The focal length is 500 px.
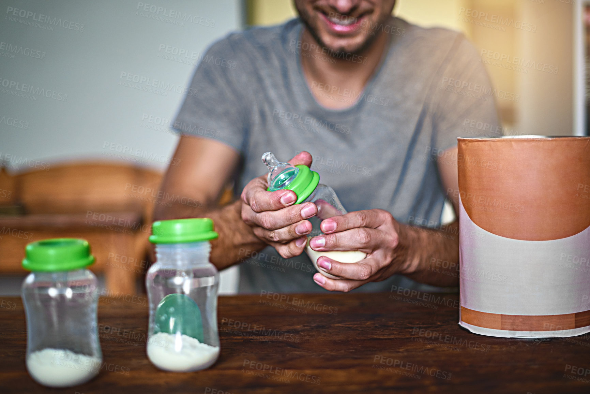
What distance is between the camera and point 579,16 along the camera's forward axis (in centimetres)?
318

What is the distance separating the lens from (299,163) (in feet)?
3.03

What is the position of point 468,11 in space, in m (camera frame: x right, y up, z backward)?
(1.11, 1.18, -3.20)

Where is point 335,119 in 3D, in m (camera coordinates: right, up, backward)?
(0.12, 0.22, -1.43)

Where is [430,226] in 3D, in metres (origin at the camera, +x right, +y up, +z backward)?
(0.41, -0.09, -1.51)

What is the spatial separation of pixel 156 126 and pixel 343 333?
2330 mm

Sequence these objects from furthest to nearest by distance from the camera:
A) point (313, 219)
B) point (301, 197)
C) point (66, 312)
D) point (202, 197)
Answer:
point (202, 197) > point (313, 219) > point (301, 197) > point (66, 312)

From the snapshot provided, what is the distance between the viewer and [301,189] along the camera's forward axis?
715 millimetres

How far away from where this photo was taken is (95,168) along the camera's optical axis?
9.55 ft

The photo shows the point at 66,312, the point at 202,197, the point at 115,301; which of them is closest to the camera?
the point at 66,312

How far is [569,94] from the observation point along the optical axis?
10.8 ft

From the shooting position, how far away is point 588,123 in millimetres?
3219

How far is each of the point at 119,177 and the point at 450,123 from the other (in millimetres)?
2068

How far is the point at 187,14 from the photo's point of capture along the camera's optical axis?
2.81 metres

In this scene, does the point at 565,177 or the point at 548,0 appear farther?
the point at 548,0

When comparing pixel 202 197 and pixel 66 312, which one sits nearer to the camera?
pixel 66 312

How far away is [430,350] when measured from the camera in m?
0.69

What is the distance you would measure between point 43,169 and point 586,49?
3435 millimetres

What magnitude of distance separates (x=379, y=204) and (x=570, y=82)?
254cm

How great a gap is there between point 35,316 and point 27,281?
5 cm

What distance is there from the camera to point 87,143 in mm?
2906

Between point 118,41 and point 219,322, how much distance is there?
7.92 ft

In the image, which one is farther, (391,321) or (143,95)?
(143,95)
